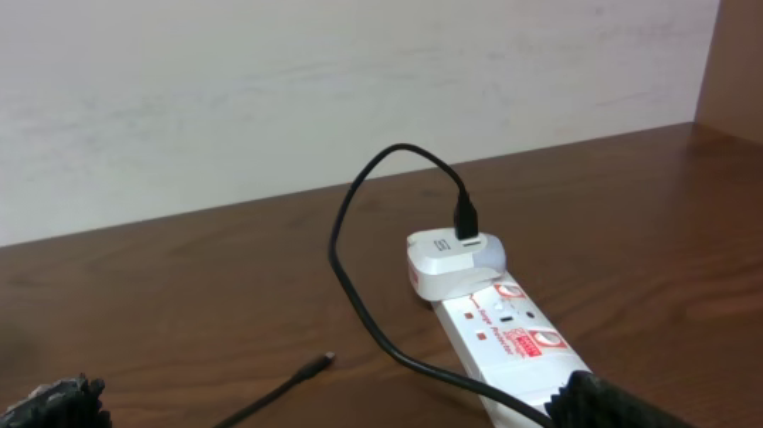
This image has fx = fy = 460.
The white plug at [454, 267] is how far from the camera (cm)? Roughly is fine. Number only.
33
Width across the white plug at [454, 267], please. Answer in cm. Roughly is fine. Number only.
7
